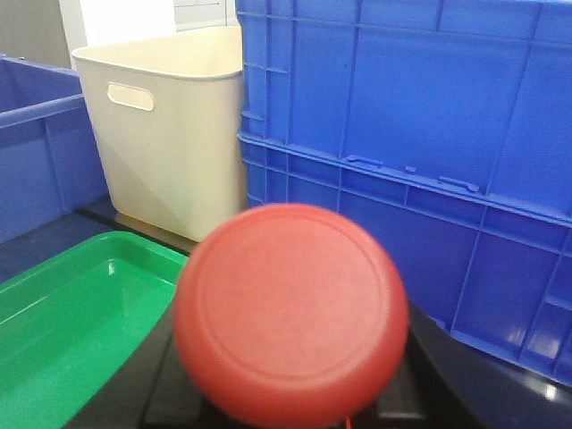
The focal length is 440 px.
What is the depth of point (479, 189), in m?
0.384
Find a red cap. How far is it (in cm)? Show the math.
Pixel: (290, 303)
Edge pixels: (174, 316), (407, 316)
Apparent size = 407 - 174 = 233 px
Actual size ≈ 3.9 cm
Depth = focal length · actual size / apparent size = 440 · 3.9 / 233 = 7.4 cm
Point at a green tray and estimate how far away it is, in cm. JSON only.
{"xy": [76, 313], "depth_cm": 47.6}
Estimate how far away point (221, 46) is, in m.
0.807
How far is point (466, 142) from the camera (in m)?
0.374
